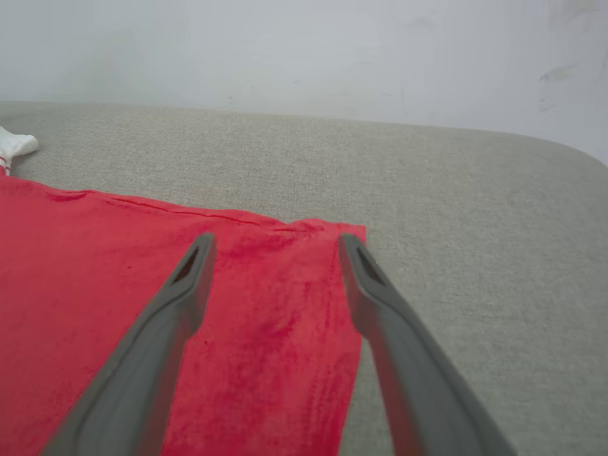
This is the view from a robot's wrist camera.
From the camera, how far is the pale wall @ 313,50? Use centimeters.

It's roughly 43.6 centimeters from the lens.

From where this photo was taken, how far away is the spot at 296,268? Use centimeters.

It's about 18.4 centimeters away.

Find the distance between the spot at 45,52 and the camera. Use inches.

Maybe 17.7 inches.

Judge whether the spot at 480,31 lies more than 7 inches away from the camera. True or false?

True

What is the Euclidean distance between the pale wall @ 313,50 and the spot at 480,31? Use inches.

Close to 8.5 inches.

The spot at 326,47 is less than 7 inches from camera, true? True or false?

False

